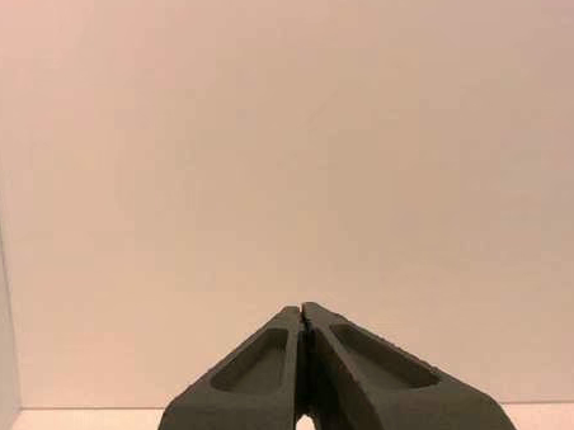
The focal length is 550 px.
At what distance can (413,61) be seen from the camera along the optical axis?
48.6 cm

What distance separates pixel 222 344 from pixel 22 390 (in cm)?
21.7

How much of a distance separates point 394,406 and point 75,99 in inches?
18.56

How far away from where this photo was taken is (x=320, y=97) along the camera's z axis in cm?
49.1

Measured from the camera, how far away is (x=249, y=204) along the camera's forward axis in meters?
0.516

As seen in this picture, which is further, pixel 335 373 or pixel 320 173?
pixel 320 173

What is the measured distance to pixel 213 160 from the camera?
0.504m

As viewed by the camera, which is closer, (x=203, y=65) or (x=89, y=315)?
(x=203, y=65)

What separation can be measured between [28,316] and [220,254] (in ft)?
0.676

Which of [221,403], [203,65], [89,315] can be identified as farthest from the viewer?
[89,315]

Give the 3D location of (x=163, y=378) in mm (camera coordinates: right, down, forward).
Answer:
(-129, 170, 561)

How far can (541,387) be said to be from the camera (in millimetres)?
578

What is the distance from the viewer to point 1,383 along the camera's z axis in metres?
0.515

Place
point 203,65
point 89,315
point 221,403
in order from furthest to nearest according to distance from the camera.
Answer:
point 89,315
point 203,65
point 221,403

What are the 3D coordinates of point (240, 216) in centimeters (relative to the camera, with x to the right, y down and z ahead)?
(-4.4, 0.1, 51.8)

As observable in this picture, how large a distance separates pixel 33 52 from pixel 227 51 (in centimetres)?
17.0

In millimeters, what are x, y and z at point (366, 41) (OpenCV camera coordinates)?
(68, -149, 480)

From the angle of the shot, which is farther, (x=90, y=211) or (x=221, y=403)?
(x=90, y=211)

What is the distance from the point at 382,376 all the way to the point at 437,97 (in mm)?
437

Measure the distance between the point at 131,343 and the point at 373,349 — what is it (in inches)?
19.23

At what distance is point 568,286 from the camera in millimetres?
548

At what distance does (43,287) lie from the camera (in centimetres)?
53.2

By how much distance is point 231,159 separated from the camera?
504mm
